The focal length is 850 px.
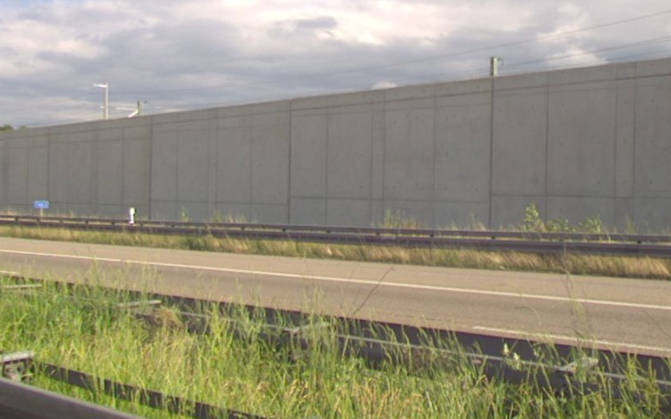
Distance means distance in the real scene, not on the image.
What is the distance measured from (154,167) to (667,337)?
3491 cm

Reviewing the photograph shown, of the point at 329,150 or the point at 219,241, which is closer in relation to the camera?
the point at 219,241

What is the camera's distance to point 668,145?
2435 centimetres

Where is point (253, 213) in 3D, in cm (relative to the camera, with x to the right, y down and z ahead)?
(-350, 17, 3692)

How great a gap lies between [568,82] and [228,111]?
17.0 meters

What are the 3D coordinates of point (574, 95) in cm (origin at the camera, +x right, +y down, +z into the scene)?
(762, -353, 2640)

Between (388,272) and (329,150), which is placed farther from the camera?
(329,150)

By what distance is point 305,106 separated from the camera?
3475cm

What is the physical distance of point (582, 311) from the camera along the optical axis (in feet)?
41.1

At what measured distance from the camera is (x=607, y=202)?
25649 mm

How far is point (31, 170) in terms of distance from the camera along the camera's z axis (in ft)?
165

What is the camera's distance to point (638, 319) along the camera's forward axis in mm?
11495

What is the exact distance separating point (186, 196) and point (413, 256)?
19.5 meters

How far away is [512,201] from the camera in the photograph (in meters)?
28.0

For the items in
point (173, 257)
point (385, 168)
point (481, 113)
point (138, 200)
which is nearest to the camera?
point (173, 257)

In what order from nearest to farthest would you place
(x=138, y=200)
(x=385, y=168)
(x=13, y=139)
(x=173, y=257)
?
(x=173, y=257) < (x=385, y=168) < (x=138, y=200) < (x=13, y=139)

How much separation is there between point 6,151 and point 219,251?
29207 mm

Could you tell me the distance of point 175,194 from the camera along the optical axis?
1609 inches

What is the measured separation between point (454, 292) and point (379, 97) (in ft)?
57.6

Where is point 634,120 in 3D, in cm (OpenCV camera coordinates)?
(906, -260, 2499)

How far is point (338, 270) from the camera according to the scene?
2083 cm

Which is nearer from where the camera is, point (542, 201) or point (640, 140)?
point (640, 140)

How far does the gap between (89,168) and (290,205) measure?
1576cm
